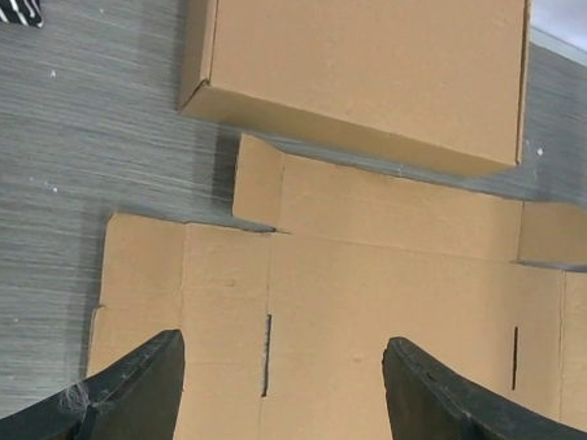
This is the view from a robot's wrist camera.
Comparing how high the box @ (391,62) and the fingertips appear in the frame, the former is higher.
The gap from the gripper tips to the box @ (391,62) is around 27.0 cm.
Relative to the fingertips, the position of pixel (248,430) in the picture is lower.
